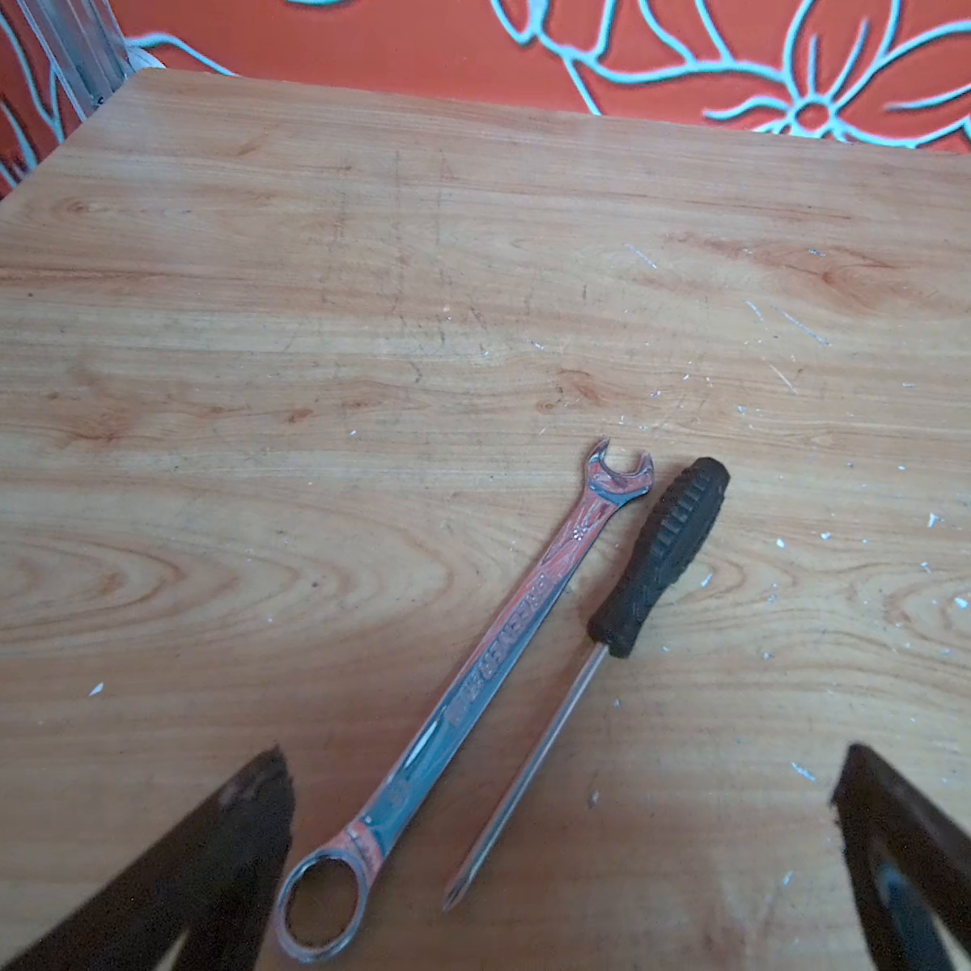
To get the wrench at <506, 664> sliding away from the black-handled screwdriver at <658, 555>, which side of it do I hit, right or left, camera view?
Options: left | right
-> right
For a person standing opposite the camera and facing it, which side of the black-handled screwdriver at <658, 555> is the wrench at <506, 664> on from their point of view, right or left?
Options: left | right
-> right
